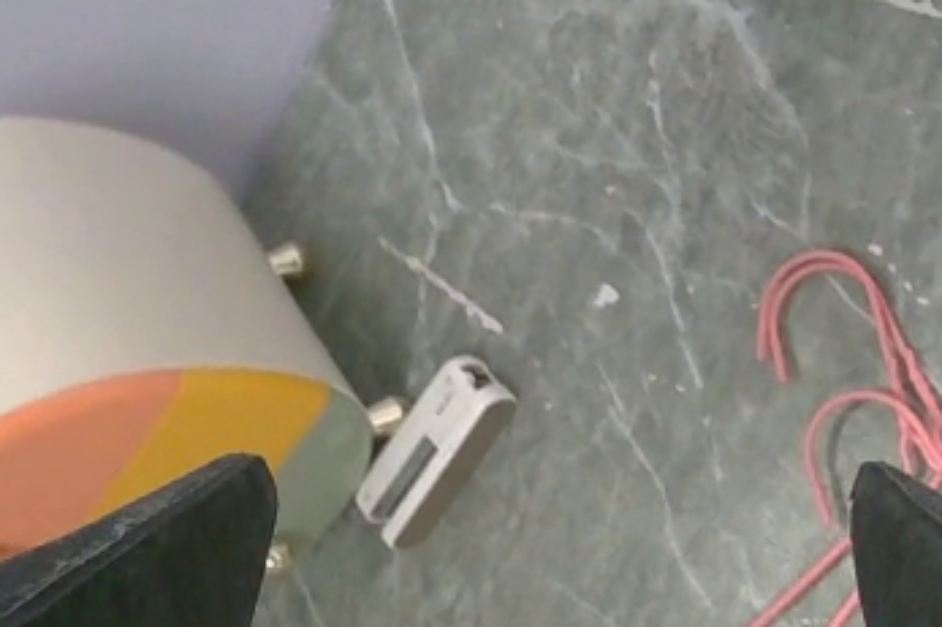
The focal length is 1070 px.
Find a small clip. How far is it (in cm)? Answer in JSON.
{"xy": [454, 419], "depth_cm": 53.8}
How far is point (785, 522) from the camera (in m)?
0.472
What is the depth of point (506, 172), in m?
0.567
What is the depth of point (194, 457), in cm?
45.9
